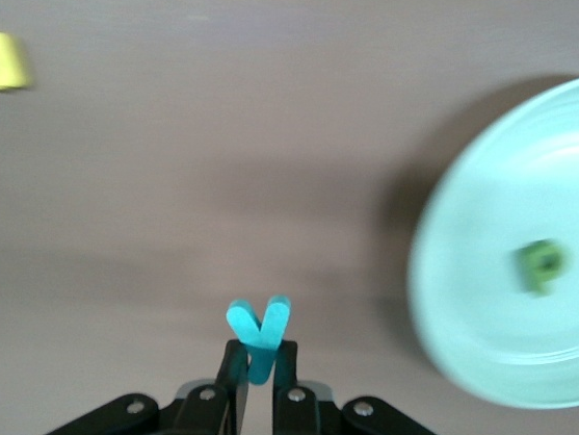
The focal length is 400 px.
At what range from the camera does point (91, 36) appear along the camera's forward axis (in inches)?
7.58

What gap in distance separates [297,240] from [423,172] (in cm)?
8.0

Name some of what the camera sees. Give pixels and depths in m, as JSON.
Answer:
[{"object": "green plate", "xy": [496, 280], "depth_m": 0.241}]

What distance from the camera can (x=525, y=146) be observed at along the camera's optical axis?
0.215 m

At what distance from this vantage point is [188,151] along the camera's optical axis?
21.2 centimetres

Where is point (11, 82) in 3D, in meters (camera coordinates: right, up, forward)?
(-0.132, 0.064, 0.190)

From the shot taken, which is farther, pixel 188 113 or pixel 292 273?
pixel 292 273

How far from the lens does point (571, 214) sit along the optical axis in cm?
23.2

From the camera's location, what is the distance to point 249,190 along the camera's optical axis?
22.1 cm

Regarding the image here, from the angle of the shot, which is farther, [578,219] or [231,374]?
[578,219]

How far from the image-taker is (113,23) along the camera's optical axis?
7.53 inches

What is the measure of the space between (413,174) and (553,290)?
4.72 inches

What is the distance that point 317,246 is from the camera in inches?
9.18

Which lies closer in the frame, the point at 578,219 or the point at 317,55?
the point at 317,55

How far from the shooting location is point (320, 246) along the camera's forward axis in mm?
233

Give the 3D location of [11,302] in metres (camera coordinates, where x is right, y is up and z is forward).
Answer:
(-0.162, -0.049, 0.232)

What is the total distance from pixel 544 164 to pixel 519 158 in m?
0.016

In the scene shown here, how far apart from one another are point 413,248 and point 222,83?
141 mm
